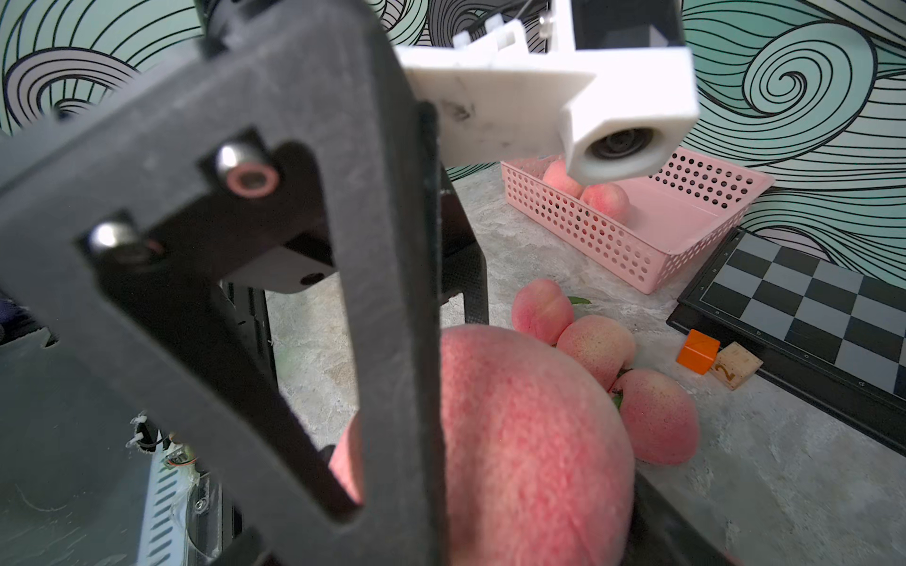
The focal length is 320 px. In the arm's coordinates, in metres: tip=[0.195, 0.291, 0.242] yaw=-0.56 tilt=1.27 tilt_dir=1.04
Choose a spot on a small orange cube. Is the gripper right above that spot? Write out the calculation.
Small orange cube: at (698, 357)
Where the gripper would land: below the picture
Offset right in the picture ≈ 0.235 m
Offset up in the picture ≈ 0.162 m
Picture right, in the arm's axes = (cos(yaw), sin(yaw)) = (cos(-0.56), sin(-0.56)) = (0.847, -0.531)
Picture up, in the arm's axes = (-sin(yaw), cos(yaw)) = (0.531, 0.847)
Move = offset right × picture right + offset up × picture up = 0.235 × (0.847, -0.531) + 0.162 × (0.531, 0.847) = (0.285, 0.012) m
Goal = tip + move = (0.195, 0.291) + (0.285, 0.012) = (0.480, 0.303) m
Length of the move = √(0.285² + 0.012²) = 0.285 m
Lined up (within 0.02 m)? 0.285 ≥ 0.02, so no
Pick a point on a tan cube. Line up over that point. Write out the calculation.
Tan cube: at (737, 366)
Where the gripper would land: below the picture
Offset right in the picture ≈ 0.261 m
Offset up in the picture ≈ 0.146 m
Picture right, in the arm's axes = (cos(yaw), sin(yaw)) = (cos(-0.56), sin(-0.56)) = (0.847, -0.531)
Picture up, in the arm's axes = (-sin(yaw), cos(yaw)) = (0.531, 0.847)
Move = offset right × picture right + offset up × picture up = 0.261 × (0.847, -0.531) + 0.146 × (0.531, 0.847) = (0.299, -0.015) m
Goal = tip + move = (0.195, 0.291) + (0.299, -0.015) = (0.494, 0.276) m
Length of the move = √(0.299² + (-0.015)²) = 0.299 m
Already lined up (within 0.02 m)? 0.299 ≥ 0.02, so no
